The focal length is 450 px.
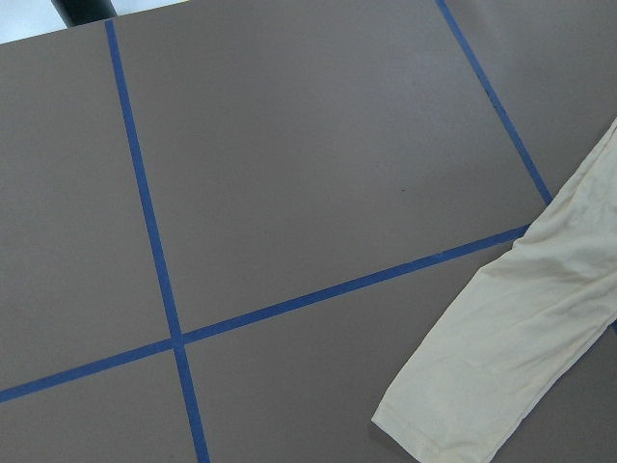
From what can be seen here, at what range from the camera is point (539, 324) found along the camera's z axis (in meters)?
0.425

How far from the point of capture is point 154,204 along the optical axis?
0.465 metres

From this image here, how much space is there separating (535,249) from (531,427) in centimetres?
16.7

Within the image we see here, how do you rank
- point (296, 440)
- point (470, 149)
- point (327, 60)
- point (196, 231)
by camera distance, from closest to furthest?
point (296, 440), point (196, 231), point (470, 149), point (327, 60)

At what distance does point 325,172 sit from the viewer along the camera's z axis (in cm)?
48.0

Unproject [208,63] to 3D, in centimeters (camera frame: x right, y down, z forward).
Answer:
(-11.7, -20.0, 52.5)

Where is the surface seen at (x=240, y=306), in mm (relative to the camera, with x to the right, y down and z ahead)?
(-65, 70, 431)

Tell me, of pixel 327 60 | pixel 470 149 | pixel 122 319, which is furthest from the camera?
pixel 327 60

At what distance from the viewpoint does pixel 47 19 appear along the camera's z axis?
0.652m

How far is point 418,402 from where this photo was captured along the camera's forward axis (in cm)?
40.0

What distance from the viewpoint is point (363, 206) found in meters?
0.467

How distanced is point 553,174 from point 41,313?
0.541 metres

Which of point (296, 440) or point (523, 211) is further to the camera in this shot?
point (523, 211)

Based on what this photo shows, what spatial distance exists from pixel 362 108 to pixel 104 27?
329mm

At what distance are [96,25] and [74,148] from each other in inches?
6.67

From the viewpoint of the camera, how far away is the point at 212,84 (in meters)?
0.515

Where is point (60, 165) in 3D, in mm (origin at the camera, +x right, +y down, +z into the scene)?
(-266, -73, 478)

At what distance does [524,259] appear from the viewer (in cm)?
44.3

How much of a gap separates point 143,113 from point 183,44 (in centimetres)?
10.3

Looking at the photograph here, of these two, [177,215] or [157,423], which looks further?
[177,215]

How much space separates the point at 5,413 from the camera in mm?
395

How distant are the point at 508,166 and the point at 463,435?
279 millimetres

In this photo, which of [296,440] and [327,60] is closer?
[296,440]
